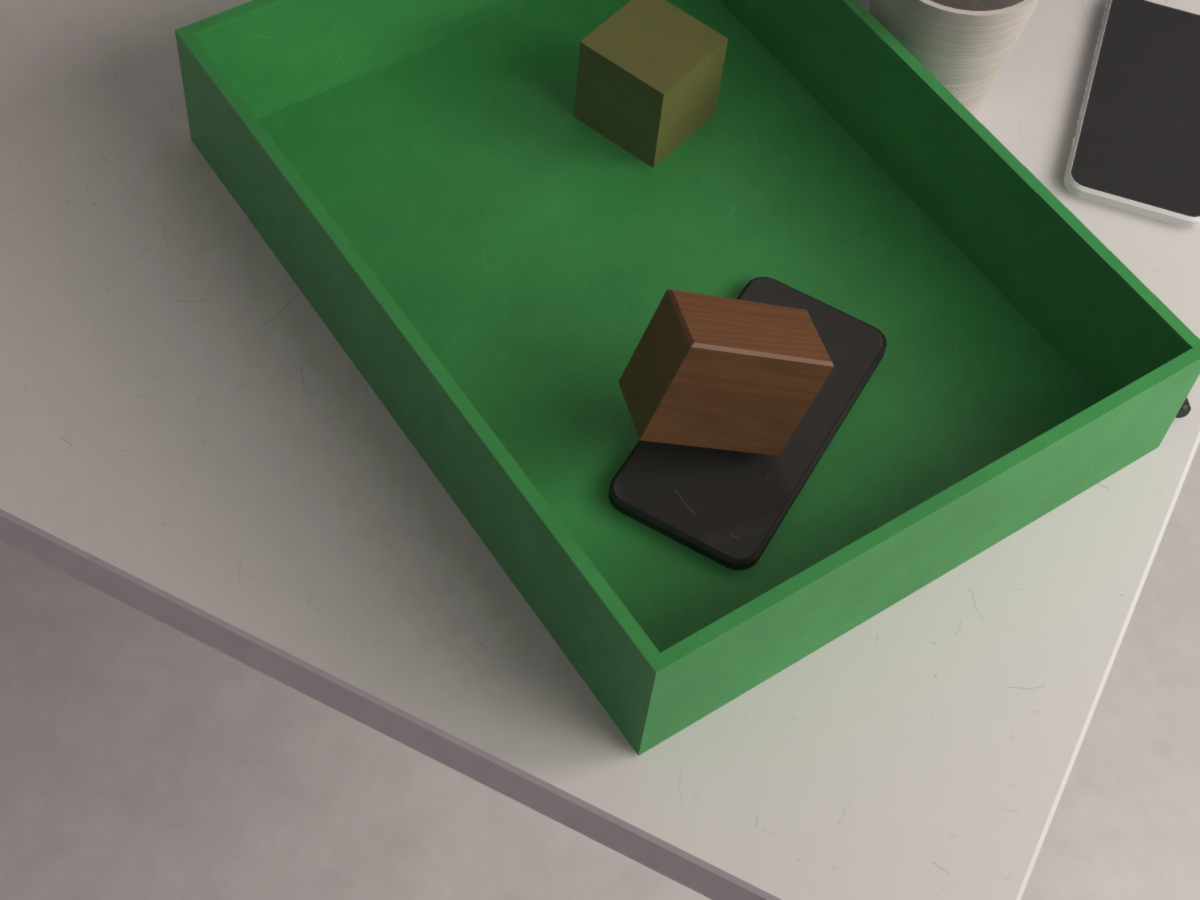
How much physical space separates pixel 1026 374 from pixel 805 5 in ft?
0.74

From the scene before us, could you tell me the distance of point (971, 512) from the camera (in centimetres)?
80.7

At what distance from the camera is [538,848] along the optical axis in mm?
1481

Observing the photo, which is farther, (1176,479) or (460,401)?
(1176,479)

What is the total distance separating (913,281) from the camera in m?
0.94

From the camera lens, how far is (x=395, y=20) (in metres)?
0.97

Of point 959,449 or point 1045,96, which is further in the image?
point 1045,96

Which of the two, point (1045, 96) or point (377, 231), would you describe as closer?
point (377, 231)

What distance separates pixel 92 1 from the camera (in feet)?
3.32

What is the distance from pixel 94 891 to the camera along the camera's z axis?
4.709ft

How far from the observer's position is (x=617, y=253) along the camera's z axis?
0.94 meters

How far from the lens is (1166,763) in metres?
1.56

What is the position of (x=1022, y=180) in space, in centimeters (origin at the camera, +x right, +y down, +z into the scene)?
(19.7, -12.6, 88.7)

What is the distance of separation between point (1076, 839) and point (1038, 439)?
2.647 feet

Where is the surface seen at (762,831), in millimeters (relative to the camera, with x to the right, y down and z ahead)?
(66, 156, 775)

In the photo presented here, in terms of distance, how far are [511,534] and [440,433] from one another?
0.06 metres

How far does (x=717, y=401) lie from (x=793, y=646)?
11.0 cm
